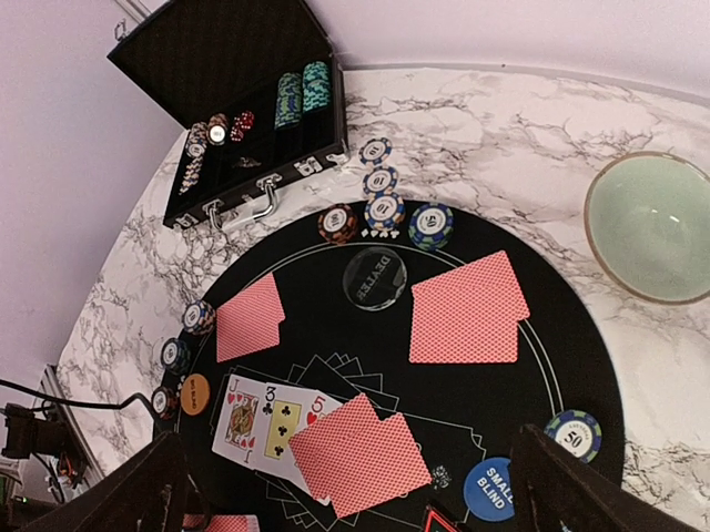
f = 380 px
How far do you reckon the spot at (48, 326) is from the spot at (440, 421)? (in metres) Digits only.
0.79
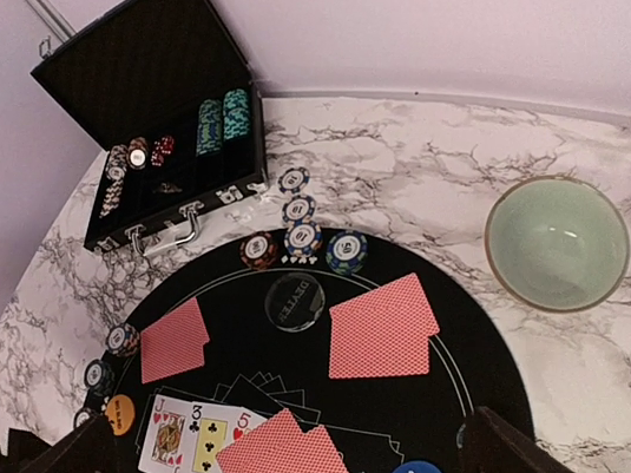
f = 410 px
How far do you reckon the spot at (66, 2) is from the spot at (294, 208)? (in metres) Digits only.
0.61
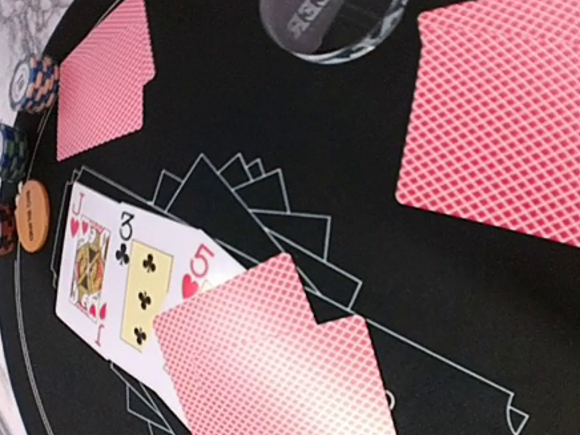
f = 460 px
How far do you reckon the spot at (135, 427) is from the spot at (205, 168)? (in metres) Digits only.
0.15
